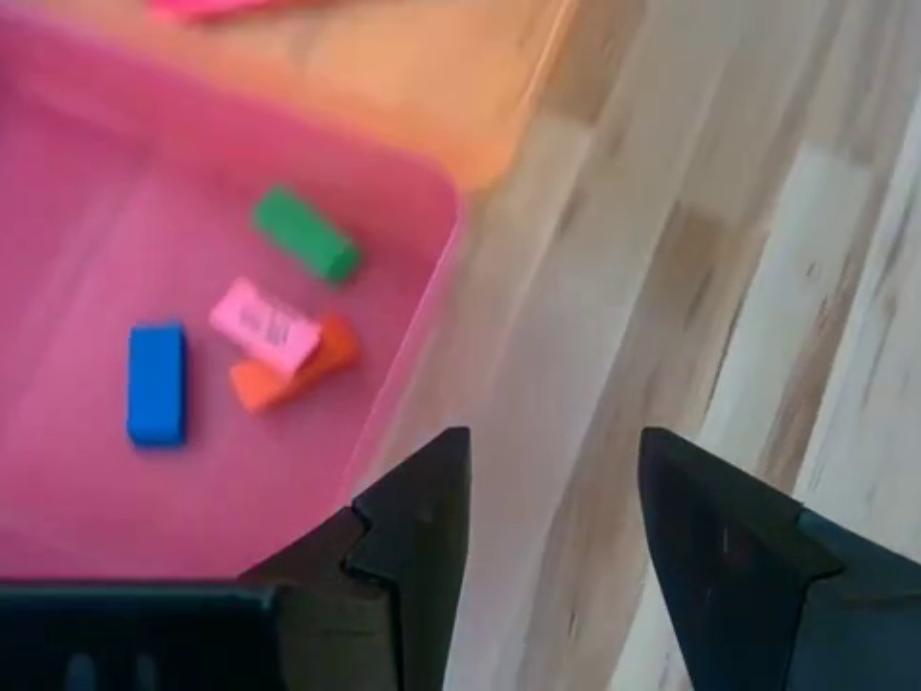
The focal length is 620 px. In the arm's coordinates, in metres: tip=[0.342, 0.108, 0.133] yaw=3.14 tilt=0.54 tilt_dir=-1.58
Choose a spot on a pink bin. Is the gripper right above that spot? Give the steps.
Pink bin: pixel (89, 171)
Spot straight below the gripper: (534, 465)
Error right in the picture ≈ -0.194 m
Error up in the picture ≈ 0.127 m
Picture right, in the arm's axes = (cos(yaw), sin(yaw)) = (cos(3.14), sin(3.14)) = (-1.000, 0.002)
Picture up, in the arm's axes = (-sin(yaw), cos(yaw)) = (-0.002, -1.000)
Move = error right · picture right + error up · picture up = -0.194 · (-1.000, 0.002) + 0.127 · (-0.002, -1.000) = (0.194, -0.127) m
Target = tip + move = (0.342, 0.108) + (0.194, -0.127) = (0.536, -0.019) m
Length of the move = √(0.194² + (-0.127)²) = 0.232 m
Lined up (within 0.02 m)? 0.232 ≥ 0.02, so no
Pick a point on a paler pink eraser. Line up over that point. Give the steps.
Paler pink eraser: pixel (256, 319)
Spot straight below the gripper: (534, 465)
Error right in the picture ≈ -0.111 m
Error up in the picture ≈ 0.058 m
Picture right, in the arm's axes = (cos(yaw), sin(yaw)) = (cos(3.14), sin(3.14)) = (-1.000, 0.002)
Picture up, in the arm's axes = (-sin(yaw), cos(yaw)) = (-0.002, -1.000)
Move = error right · picture right + error up · picture up = -0.111 · (-1.000, 0.002) + 0.058 · (-0.002, -1.000) = (0.111, -0.058) m
Target = tip + move = (0.342, 0.108) + (0.111, -0.058) = (0.453, 0.050) m
Length of the move = √(0.111² + (-0.058)²) = 0.125 m
Already lined up (within 0.02 m)? 0.125 ≥ 0.02, so no
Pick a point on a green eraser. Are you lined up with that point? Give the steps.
Green eraser: pixel (288, 219)
Spot straight below the gripper: (534, 465)
Error right in the picture ≈ -0.103 m
Error up in the picture ≈ 0.102 m
Picture right, in the arm's axes = (cos(yaw), sin(yaw)) = (cos(3.14), sin(3.14)) = (-1.000, 0.002)
Picture up, in the arm's axes = (-sin(yaw), cos(yaw)) = (-0.002, -1.000)
Move = error right · picture right + error up · picture up = -0.103 · (-1.000, 0.002) + 0.102 · (-0.002, -1.000) = (0.103, -0.102) m
Target = tip + move = (0.342, 0.108) + (0.103, -0.102) = (0.445, 0.006) m
Length of the move = √(0.103² + (-0.102)²) = 0.145 m
Lined up (within 0.02 m)? 0.145 ≥ 0.02, so no
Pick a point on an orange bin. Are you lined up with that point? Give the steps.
Orange bin: pixel (421, 70)
Spot straight below the gripper: (534, 465)
Error right in the picture ≈ -0.050 m
Error up in the picture ≈ 0.176 m
Picture right, in the arm's axes = (cos(yaw), sin(yaw)) = (cos(3.14), sin(3.14)) = (-1.000, 0.002)
Picture up, in the arm's axes = (-sin(yaw), cos(yaw)) = (-0.002, -1.000)
Move = error right · picture right + error up · picture up = -0.050 · (-1.000, 0.002) + 0.176 · (-0.002, -1.000) = (0.050, -0.176) m
Target = tip + move = (0.342, 0.108) + (0.050, -0.176) = (0.392, -0.068) m
Length of the move = √(0.050² + (-0.176)²) = 0.183 m
Lined up (within 0.02 m)? 0.183 ≥ 0.02, so no
